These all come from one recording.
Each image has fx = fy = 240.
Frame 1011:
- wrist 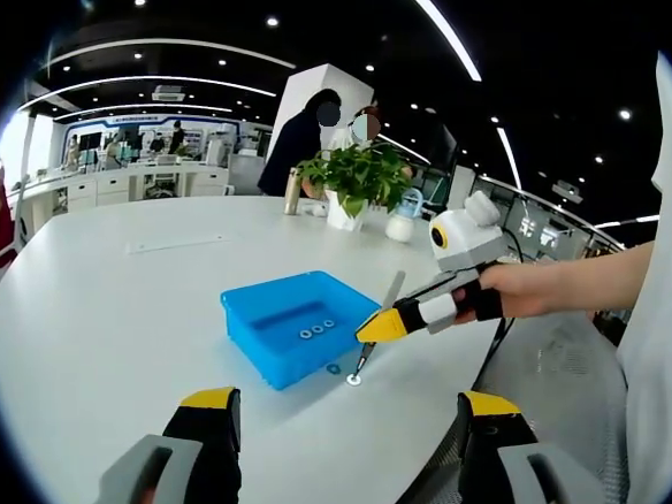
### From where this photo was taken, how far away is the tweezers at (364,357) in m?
0.238

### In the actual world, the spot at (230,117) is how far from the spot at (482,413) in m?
6.296

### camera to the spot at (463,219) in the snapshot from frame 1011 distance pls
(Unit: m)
0.226

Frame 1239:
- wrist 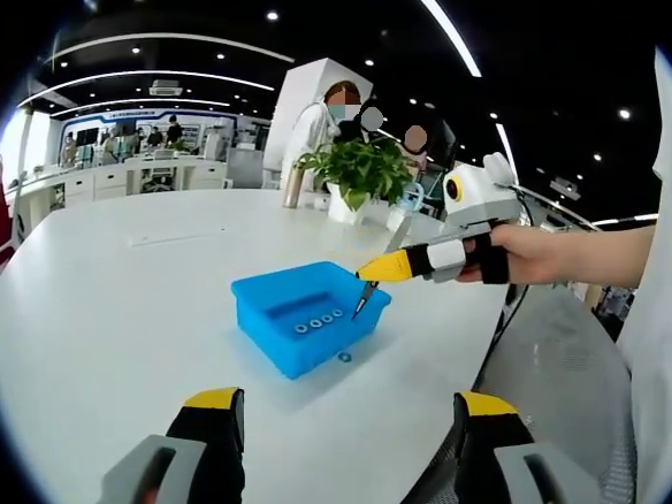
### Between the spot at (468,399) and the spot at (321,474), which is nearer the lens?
spot at (468,399)

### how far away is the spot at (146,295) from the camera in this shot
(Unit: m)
0.266

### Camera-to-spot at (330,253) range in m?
0.557

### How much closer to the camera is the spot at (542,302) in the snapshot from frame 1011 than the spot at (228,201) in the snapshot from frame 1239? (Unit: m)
0.649

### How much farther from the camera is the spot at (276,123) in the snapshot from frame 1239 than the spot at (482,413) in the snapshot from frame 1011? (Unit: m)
3.248

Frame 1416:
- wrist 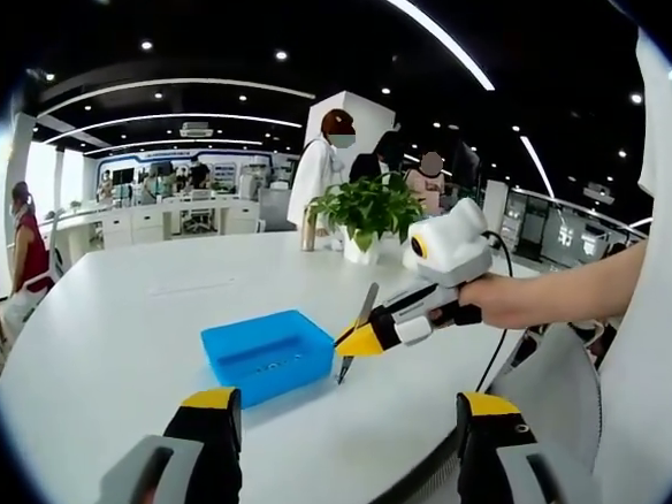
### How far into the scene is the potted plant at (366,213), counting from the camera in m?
0.705

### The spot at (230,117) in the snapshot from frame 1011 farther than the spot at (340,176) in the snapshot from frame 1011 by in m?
3.994

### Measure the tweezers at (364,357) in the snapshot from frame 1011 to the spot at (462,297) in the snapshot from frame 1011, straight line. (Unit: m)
0.119

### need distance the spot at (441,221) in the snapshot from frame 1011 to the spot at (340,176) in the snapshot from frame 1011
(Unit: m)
0.579

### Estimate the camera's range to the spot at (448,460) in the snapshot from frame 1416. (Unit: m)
0.178

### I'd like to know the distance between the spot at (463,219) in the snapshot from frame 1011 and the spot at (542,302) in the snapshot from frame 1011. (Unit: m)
0.124

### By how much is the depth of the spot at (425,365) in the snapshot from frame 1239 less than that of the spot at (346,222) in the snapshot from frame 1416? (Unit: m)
0.524

